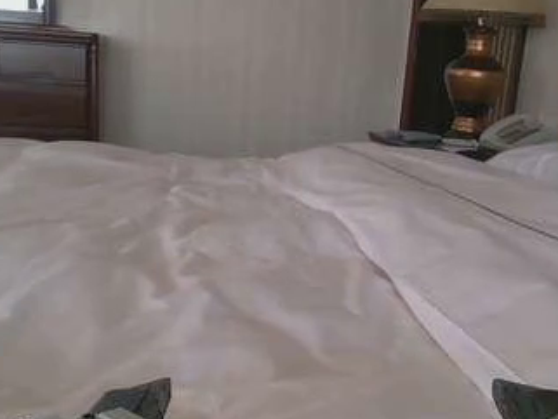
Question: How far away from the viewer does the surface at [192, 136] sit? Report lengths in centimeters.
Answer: Estimated at 357 centimeters.

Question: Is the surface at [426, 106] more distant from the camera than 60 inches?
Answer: Yep.

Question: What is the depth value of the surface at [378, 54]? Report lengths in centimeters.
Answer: 365 centimeters.

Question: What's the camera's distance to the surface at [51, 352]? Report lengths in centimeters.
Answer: Looks like 54 centimeters.

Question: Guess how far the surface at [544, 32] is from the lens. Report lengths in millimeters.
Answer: Close to 2370 millimeters.

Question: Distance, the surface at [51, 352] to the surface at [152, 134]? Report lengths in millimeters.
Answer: About 3067 millimeters.

